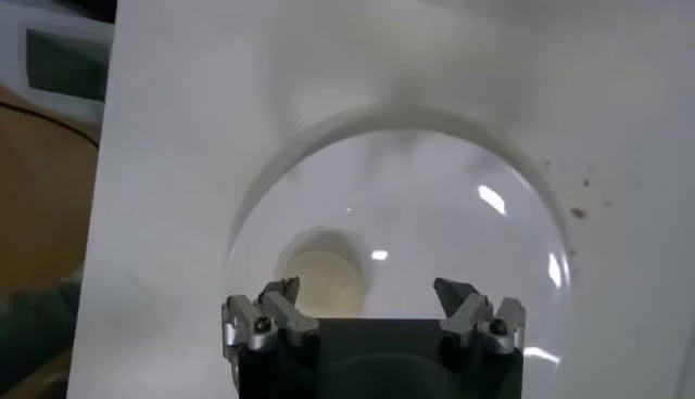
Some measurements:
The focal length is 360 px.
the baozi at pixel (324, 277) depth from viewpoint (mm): 323
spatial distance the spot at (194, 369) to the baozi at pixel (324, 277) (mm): 151
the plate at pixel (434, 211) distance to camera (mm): 324
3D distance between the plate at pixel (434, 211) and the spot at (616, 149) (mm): 184
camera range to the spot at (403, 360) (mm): 134
